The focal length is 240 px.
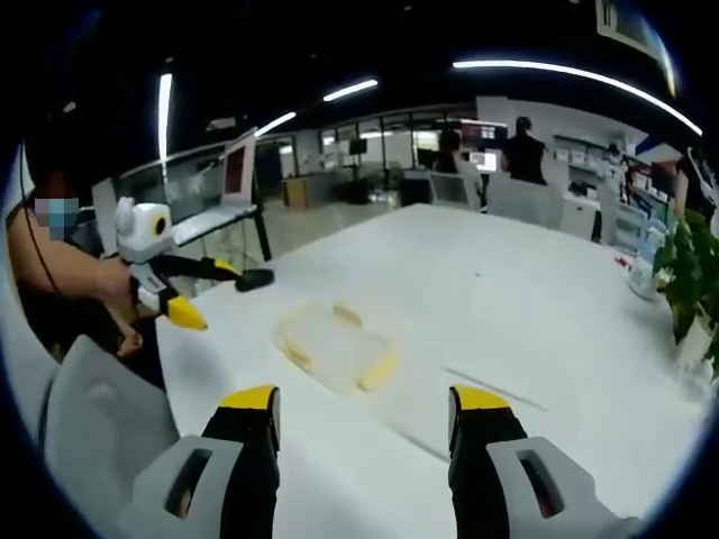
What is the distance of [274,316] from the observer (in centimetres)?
41.2

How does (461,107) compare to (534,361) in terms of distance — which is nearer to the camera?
(534,361)

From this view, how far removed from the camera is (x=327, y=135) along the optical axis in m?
4.958

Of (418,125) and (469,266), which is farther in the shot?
(418,125)

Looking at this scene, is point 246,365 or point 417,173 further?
point 417,173

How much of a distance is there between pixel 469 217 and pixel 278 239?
2.902 metres

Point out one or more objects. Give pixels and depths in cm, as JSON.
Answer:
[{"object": "black mouse", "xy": [255, 279], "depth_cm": 50.9}, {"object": "container", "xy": [335, 344], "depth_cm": 33.9}]

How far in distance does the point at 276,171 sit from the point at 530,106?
20.066 feet

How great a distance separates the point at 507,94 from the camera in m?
3.414

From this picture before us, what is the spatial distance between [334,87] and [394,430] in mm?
5758

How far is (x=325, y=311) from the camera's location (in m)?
0.414

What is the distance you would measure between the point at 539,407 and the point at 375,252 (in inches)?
20.65

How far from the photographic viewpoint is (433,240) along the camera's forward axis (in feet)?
2.255

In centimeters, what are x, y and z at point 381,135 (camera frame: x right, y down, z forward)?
(39.0, -316.2, 466.3)

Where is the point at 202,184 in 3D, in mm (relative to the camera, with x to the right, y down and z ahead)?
(-3729, -2120, 4288)

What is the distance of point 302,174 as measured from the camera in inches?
194.88

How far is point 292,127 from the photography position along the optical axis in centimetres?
476.4

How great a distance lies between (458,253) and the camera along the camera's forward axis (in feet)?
1.954
